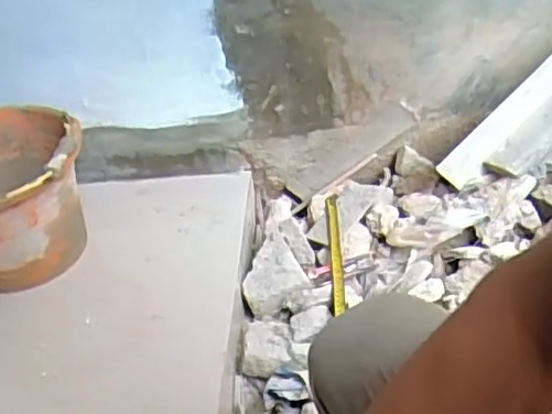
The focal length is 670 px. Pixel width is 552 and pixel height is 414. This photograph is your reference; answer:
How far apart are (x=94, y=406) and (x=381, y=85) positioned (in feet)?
2.197

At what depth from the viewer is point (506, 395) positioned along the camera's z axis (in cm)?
33.8

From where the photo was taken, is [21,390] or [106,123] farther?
[106,123]

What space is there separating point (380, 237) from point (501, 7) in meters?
0.404

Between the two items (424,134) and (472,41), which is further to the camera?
(424,134)

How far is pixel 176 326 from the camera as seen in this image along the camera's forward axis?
3.116ft

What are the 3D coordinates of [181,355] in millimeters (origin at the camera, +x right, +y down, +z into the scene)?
(-128, 200, 910)

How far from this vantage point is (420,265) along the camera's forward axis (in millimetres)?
1021

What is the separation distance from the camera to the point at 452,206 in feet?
3.475

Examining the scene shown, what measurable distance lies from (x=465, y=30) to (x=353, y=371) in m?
0.780

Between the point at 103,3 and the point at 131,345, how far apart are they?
54.9 centimetres

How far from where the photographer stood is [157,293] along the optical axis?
3.296 feet

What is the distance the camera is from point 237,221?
1159 millimetres

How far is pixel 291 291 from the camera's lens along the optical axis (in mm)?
1025

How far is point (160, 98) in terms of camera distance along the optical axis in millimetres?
1166

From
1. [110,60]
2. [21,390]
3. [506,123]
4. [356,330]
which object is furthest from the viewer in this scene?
[110,60]

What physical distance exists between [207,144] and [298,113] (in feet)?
0.572

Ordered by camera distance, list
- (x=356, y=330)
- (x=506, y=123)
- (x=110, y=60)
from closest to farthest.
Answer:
1. (x=356, y=330)
2. (x=506, y=123)
3. (x=110, y=60)

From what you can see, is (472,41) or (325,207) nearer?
(472,41)

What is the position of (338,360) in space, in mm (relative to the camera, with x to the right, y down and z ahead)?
(42, 103, 448)

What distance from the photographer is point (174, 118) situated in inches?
46.76

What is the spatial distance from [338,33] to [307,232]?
340 millimetres

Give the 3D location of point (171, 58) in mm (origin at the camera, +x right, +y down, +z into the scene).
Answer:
(-171, -243, 1120)
